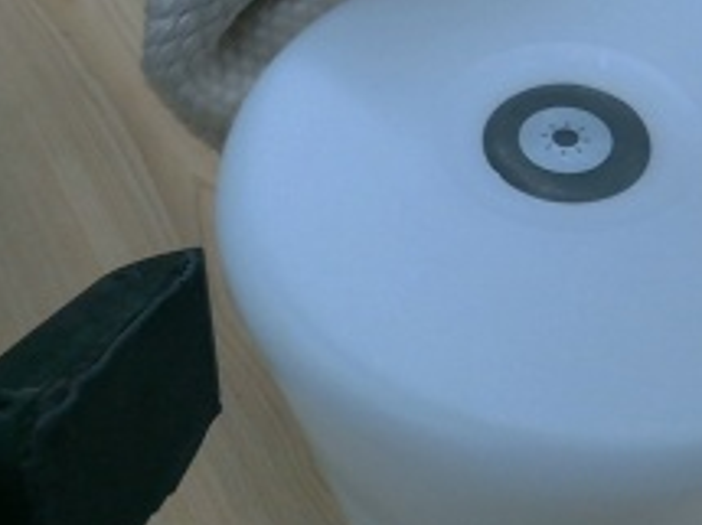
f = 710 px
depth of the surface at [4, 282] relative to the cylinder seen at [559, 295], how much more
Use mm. 185 mm
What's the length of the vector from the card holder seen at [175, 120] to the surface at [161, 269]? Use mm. no card holder visible
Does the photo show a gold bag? no
